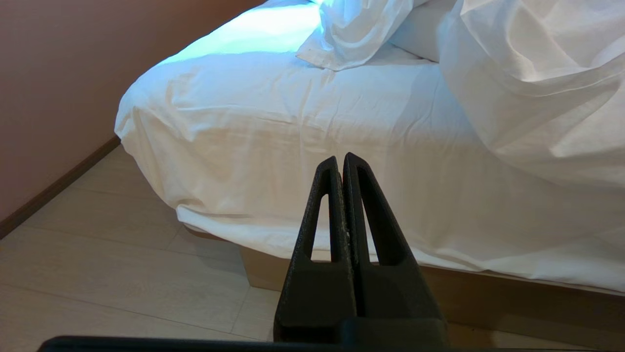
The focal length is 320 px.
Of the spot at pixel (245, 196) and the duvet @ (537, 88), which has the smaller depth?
the duvet @ (537, 88)
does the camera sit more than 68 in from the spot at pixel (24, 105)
no
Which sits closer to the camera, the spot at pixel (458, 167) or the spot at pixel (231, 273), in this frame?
the spot at pixel (458, 167)
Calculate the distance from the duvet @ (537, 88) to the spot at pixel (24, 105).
55.9 in
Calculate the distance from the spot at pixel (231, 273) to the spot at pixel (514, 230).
27.5 in
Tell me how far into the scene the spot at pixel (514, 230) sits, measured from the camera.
18.5 in
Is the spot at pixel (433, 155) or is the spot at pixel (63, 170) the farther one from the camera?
the spot at pixel (63, 170)
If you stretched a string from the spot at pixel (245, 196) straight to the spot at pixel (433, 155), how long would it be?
12.6 in
